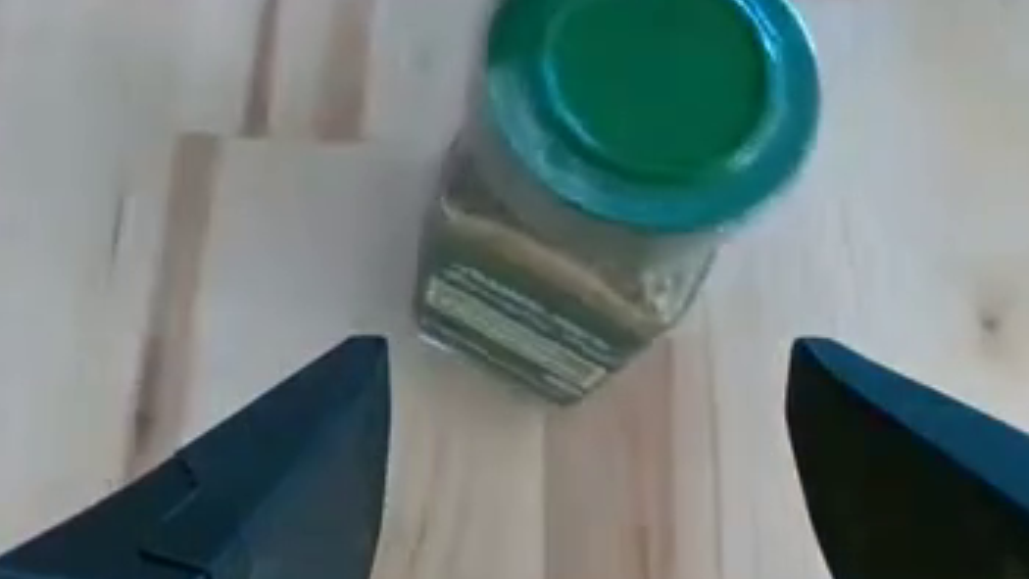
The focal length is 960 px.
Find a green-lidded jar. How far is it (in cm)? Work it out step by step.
Location: (636, 136)
Opposite edges: (472, 94), (737, 222)
Size in pixels = √((737 − 472)² + (222 − 94)²) = 294 px
Physical size ≈ 3.6 cm
Depth = focal length × physical size / size in pixels = 960 × 3.6 / 294 = 11.8 cm
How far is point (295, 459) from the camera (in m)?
0.075
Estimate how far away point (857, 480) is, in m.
0.089
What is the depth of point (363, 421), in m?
0.091
